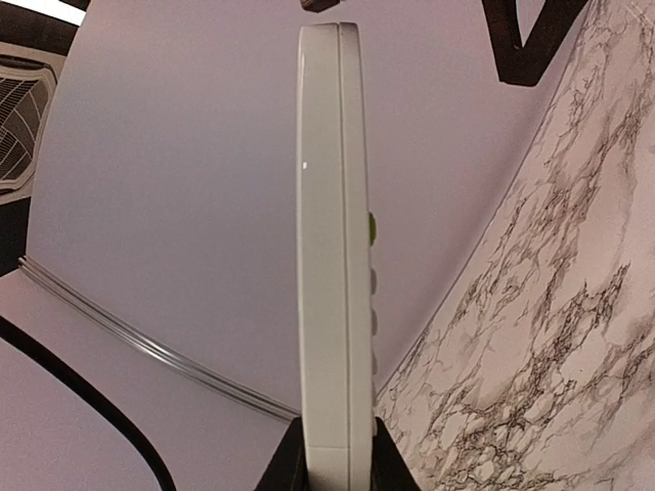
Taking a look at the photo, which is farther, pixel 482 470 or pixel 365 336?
pixel 482 470

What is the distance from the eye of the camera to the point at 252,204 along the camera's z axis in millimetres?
618

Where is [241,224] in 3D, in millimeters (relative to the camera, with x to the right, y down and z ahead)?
(-173, -52, 630)

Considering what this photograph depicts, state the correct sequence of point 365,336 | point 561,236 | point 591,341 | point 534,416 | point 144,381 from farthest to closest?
point 144,381
point 561,236
point 534,416
point 591,341
point 365,336

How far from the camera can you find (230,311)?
68.2cm

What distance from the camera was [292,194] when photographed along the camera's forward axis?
2.002 feet

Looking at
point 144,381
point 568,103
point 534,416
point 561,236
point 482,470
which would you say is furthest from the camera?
point 144,381

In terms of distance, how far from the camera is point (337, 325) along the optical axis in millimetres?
69

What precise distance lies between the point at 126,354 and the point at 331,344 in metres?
0.789

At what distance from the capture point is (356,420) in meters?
0.068

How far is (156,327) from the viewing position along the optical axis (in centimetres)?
70.5

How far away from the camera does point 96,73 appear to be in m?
0.539

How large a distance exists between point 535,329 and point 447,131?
37.5cm

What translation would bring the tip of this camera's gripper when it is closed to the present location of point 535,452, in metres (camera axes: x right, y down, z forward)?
(0.190, 0.136, 0.157)

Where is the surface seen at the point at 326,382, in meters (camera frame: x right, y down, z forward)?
(-0.001, 0.027, 0.068)

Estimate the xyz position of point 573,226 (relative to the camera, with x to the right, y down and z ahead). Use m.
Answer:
(0.288, -0.031, 0.347)

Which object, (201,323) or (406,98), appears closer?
(406,98)

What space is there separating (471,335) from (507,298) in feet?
0.264

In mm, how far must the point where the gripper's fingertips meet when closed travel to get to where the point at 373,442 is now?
25

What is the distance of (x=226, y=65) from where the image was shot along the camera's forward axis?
21.51 inches

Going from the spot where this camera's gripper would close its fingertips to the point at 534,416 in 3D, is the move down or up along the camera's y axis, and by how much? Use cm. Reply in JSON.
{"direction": "down", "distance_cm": 11.0}

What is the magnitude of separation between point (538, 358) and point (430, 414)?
0.208m

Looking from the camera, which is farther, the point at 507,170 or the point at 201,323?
the point at 201,323

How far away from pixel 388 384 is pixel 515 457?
0.395 m

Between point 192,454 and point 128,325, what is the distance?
13.79 inches

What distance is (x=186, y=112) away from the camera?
1.873ft

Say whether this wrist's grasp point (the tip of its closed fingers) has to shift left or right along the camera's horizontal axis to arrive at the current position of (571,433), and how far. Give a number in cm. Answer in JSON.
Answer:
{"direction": "right", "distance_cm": 20.7}
